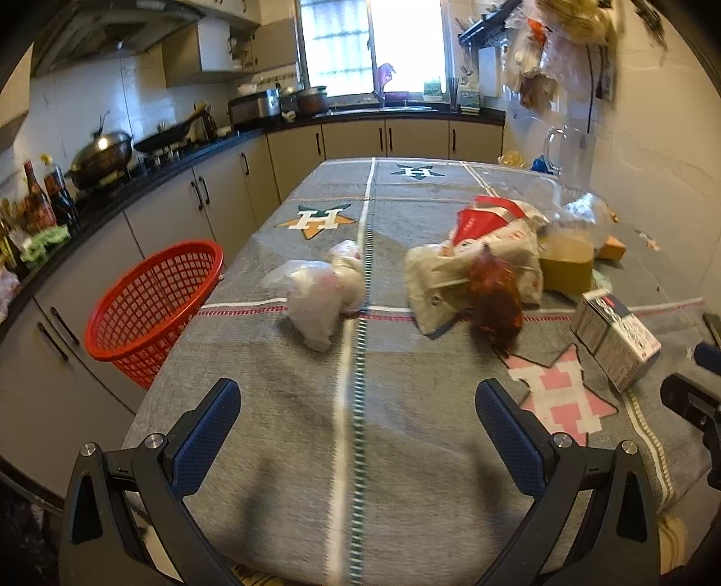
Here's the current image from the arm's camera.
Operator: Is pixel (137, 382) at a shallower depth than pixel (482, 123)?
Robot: Yes.
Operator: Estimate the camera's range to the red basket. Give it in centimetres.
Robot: 33.0 cm.
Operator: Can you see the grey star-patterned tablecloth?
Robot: Yes.
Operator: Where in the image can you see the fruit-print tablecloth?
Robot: Not visible.
